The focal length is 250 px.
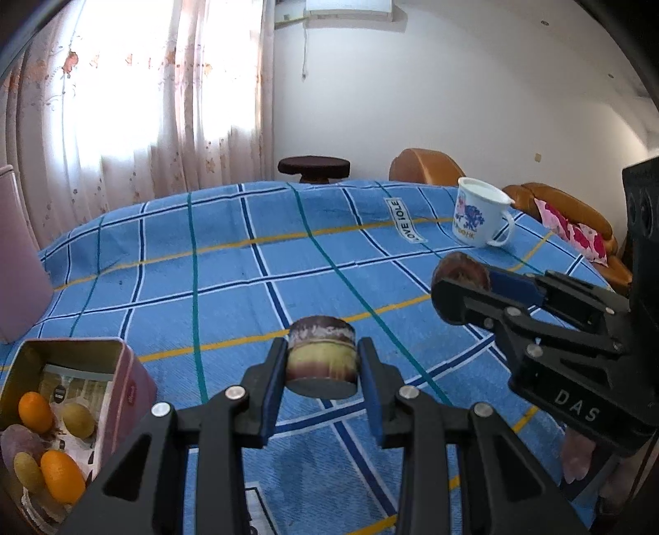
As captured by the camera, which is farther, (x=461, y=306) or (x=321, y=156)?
(x=321, y=156)

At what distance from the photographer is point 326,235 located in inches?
13.40

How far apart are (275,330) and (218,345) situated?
49mm

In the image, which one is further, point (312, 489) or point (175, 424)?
point (312, 489)

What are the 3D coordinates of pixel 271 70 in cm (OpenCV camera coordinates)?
(-45.4, -189.4, 163.8)

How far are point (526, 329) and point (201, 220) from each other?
0.35 metres

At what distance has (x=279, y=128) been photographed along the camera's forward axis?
212.6cm

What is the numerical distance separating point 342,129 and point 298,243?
2248 mm

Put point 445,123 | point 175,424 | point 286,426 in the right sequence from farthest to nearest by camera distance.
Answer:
point 445,123, point 286,426, point 175,424

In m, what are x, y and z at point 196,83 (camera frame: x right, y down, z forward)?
(-0.719, -1.134, 0.969)

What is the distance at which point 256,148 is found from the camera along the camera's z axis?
6.130ft

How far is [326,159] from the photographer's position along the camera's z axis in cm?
202.4

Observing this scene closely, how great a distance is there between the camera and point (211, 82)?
112.1 cm

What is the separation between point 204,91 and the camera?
1.09 m

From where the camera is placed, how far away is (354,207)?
1.182 feet

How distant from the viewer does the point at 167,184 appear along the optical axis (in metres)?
1.07

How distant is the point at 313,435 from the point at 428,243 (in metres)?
0.31
